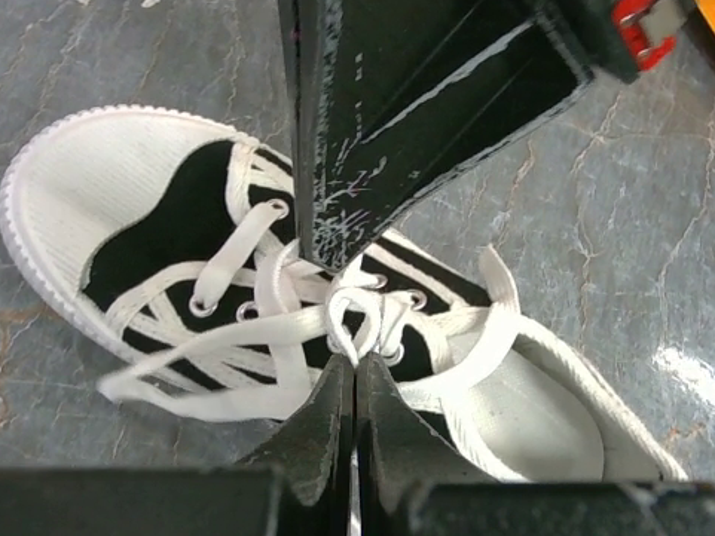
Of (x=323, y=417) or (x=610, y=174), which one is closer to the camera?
(x=323, y=417)

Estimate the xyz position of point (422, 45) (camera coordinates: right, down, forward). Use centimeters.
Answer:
(1.4, -4.6, 12.3)

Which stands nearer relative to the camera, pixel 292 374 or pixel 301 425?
pixel 301 425

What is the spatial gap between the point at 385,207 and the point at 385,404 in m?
0.06

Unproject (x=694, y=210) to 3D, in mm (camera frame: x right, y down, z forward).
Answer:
(186, -32, 319)

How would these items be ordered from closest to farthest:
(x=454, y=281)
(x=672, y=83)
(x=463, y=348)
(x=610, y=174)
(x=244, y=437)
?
(x=463, y=348) < (x=454, y=281) < (x=244, y=437) < (x=610, y=174) < (x=672, y=83)

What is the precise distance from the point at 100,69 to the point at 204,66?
4.3cm

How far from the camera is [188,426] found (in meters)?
0.21

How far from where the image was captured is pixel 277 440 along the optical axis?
9.0 centimetres

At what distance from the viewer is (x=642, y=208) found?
308mm

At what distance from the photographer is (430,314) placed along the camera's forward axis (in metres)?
0.17

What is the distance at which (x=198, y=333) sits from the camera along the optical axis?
17.6 cm

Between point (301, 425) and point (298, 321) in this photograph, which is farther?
point (298, 321)

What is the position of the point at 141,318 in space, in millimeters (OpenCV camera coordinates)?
(-66, 16, 179)

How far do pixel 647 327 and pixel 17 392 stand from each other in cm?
27.8

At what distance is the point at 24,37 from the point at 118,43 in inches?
1.40

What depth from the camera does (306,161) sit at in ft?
0.45

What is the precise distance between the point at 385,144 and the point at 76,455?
0.510 ft

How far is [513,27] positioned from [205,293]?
113mm

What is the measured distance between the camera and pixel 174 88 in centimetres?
25.2

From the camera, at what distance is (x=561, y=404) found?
0.693ft

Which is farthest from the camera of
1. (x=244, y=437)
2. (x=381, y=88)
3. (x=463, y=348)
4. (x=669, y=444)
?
(x=669, y=444)

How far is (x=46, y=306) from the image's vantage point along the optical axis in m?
0.21
